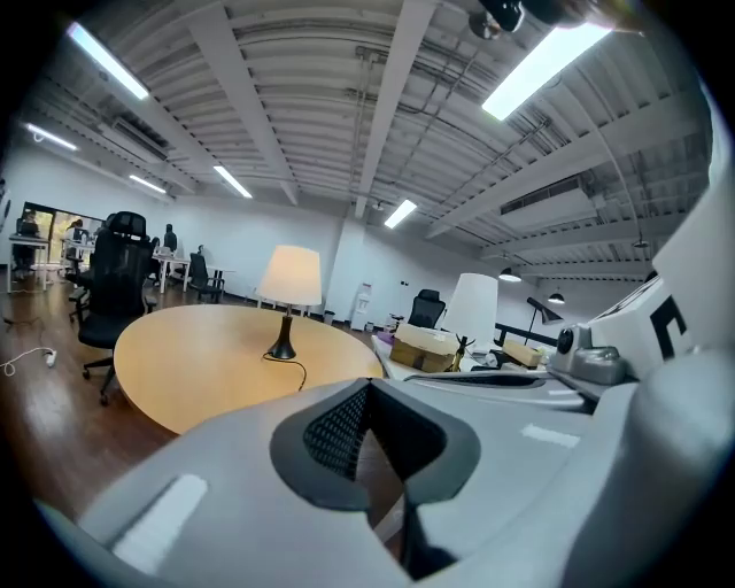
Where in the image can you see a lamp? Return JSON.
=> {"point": [287, 287]}
